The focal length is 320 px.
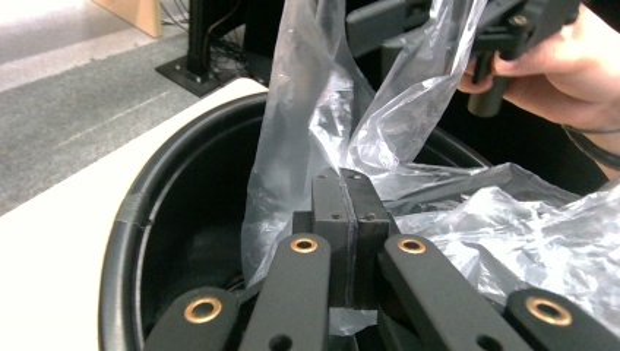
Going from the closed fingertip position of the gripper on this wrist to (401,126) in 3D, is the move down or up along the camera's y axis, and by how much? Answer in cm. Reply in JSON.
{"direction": "up", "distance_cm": 3.3}

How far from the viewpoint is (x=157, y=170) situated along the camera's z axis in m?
0.153

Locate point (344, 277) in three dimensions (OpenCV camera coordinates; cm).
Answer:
(0.9, 2.7, 8.3)

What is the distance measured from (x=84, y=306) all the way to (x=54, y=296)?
0.105 ft

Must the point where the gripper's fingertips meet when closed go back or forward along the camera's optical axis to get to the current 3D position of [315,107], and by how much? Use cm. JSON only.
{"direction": "forward", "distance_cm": 5.3}

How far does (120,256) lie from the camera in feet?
0.402

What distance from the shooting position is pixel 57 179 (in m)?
1.102

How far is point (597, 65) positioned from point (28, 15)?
7.541 feet

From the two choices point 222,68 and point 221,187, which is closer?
point 221,187

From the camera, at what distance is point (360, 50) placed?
200mm

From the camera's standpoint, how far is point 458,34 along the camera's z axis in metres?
0.161

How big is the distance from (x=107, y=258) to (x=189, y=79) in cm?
167.0

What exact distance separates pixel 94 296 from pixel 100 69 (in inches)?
61.04

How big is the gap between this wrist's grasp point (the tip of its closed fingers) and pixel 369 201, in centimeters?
2.3

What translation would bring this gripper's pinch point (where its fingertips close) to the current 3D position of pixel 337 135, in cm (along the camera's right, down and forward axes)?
(0.4, -2.8, 5.2)

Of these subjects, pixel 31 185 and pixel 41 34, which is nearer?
pixel 31 185

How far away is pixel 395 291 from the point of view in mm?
66

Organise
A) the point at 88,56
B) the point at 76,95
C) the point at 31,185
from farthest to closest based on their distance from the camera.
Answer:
1. the point at 88,56
2. the point at 76,95
3. the point at 31,185

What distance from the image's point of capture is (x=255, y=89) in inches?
25.97

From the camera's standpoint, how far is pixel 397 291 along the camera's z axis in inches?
2.58

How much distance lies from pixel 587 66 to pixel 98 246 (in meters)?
0.489

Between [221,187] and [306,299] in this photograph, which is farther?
[221,187]

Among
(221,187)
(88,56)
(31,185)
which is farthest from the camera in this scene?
(88,56)

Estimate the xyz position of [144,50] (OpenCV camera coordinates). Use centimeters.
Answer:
(-89.9, -67.8, 170.7)

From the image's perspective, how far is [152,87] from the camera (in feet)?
5.053

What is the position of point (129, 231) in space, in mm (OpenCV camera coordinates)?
(-74, 23, 130)
